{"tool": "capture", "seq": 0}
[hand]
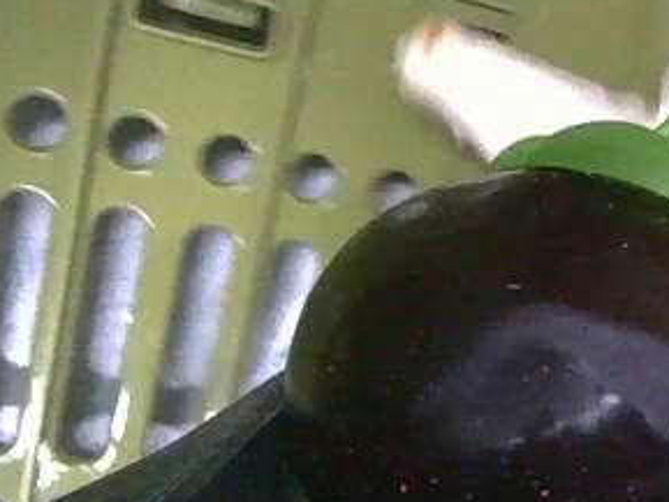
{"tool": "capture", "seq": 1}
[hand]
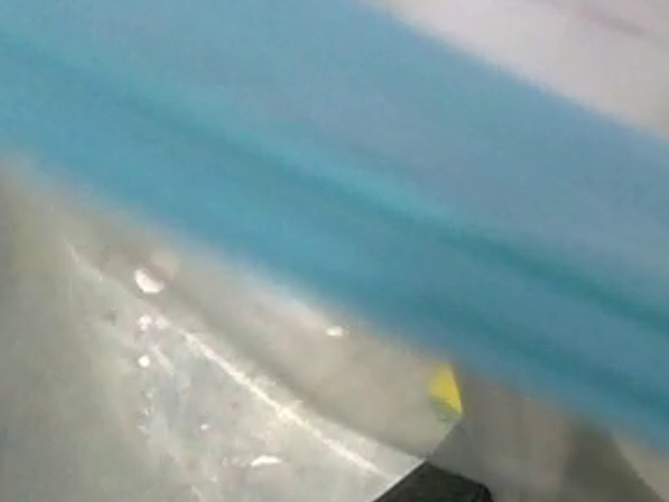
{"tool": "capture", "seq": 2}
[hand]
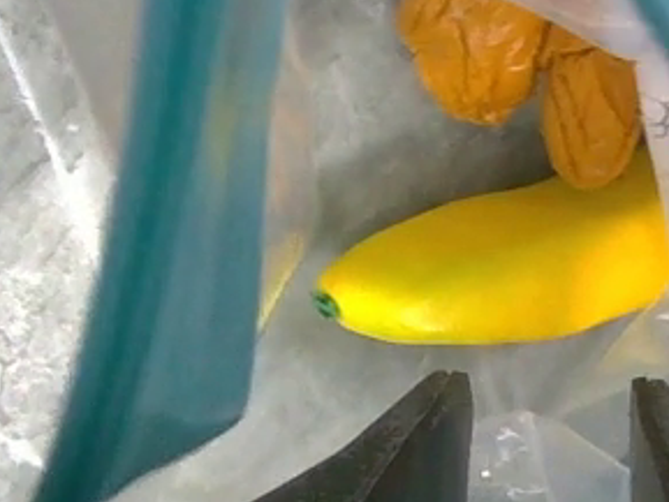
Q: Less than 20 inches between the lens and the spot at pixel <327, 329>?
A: yes
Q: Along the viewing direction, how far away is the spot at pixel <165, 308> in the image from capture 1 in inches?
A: 8.2 inches, roughly.
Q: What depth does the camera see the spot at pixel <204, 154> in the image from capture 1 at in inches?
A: It's about 7.7 inches away.
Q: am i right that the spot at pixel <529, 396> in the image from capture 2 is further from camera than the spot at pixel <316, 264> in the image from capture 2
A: yes
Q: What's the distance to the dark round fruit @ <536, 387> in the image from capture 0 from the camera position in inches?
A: It's 4.0 inches away.
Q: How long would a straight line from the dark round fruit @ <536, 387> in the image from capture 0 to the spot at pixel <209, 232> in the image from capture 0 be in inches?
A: I'd say 5.1 inches.
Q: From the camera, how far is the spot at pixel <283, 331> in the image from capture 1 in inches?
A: Estimated at 8.3 inches.
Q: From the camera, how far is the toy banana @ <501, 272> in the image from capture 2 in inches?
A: The toy banana @ <501, 272> in the image from capture 2 sits about 7.9 inches away.
